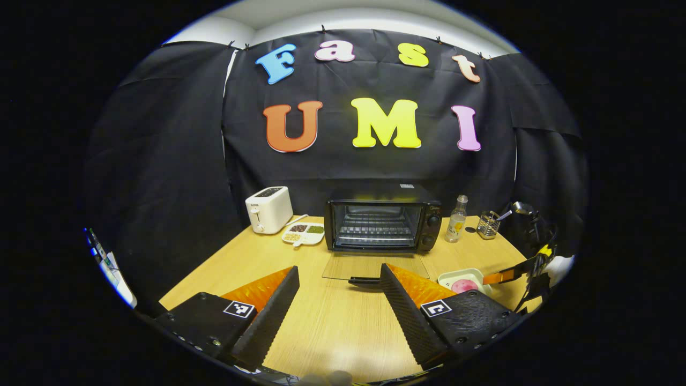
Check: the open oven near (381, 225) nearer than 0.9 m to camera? Yes.
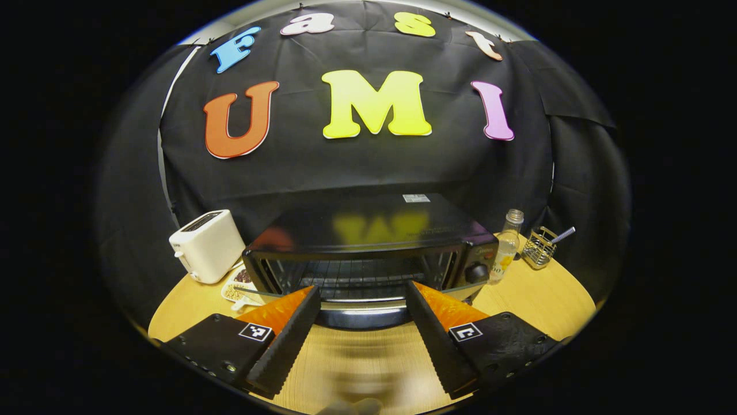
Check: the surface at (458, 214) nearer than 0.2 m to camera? No.
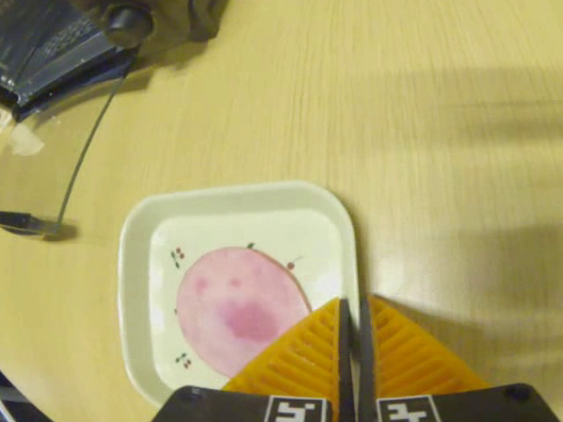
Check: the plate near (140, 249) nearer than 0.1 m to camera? No.
